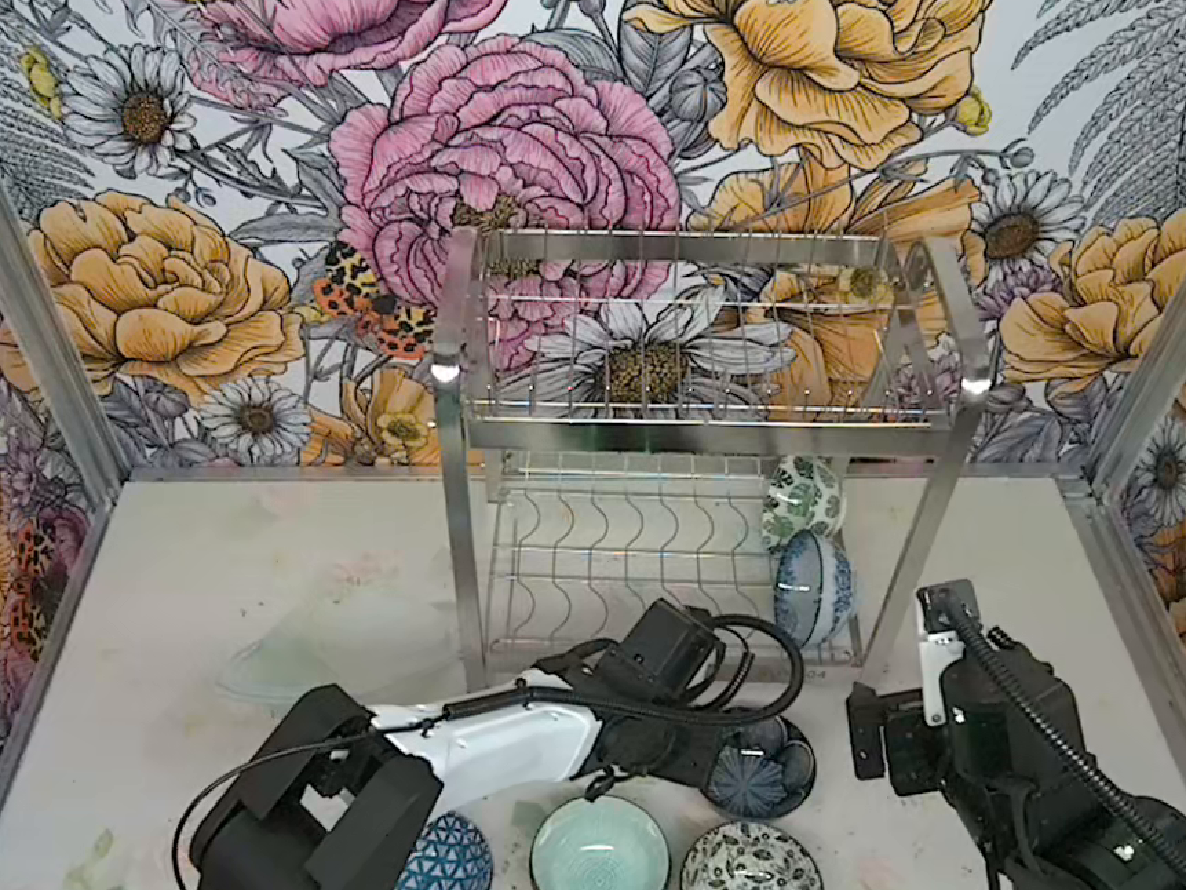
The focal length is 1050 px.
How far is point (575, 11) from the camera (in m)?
0.877
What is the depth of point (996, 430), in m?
1.245
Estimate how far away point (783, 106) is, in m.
0.939
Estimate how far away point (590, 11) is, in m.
0.877
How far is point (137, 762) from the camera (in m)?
0.974
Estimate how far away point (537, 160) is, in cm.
97.0
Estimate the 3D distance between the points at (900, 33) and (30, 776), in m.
1.017
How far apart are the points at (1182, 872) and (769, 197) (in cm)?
70.8
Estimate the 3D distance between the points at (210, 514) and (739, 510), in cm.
59.8
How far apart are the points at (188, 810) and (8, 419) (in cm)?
70.8
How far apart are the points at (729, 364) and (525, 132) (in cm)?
33.7
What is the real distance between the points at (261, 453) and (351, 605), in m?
0.261
